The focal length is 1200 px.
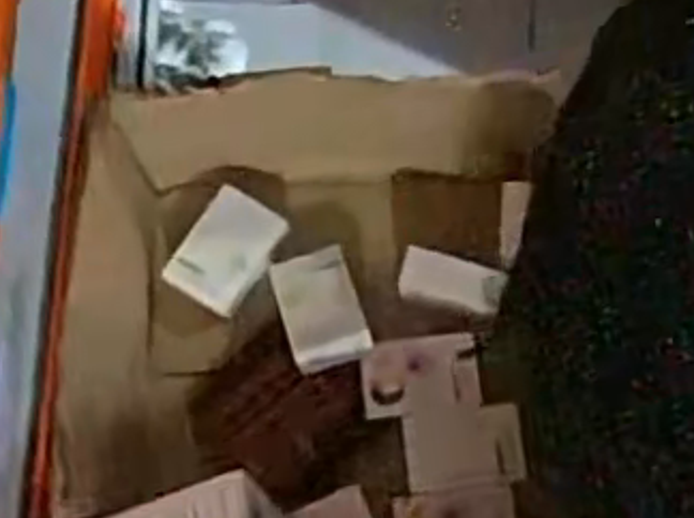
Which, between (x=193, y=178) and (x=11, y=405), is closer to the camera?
(x=11, y=405)

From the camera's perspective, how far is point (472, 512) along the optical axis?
0.921 metres

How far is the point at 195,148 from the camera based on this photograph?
3.306 ft

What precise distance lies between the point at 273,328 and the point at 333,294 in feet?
0.319

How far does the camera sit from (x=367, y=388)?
97.2 cm

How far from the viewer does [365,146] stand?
1.022m

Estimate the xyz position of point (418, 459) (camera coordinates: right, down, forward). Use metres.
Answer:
(0.057, 0.158, 0.943)

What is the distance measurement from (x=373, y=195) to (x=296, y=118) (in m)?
0.095

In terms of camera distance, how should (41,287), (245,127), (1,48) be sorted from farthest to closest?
(245,127)
(41,287)
(1,48)

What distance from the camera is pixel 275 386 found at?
39.99 inches

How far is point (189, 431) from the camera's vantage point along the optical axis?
0.994 metres

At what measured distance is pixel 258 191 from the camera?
1034mm

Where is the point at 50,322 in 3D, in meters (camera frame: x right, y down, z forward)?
(-0.220, 0.047, 0.913)

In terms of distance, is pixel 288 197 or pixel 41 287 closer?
pixel 41 287

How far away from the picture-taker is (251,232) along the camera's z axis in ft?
3.187

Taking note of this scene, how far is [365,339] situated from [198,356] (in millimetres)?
159

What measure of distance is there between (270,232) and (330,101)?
0.401 feet

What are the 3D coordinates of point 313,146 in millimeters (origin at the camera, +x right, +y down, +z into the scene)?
(-28, -95, 1019)

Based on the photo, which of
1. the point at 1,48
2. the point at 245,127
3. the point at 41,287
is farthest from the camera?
the point at 245,127

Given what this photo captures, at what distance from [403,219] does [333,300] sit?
0.118 meters

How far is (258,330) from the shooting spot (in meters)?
1.042

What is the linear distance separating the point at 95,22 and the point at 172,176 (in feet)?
0.485

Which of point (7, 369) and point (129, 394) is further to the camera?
point (129, 394)
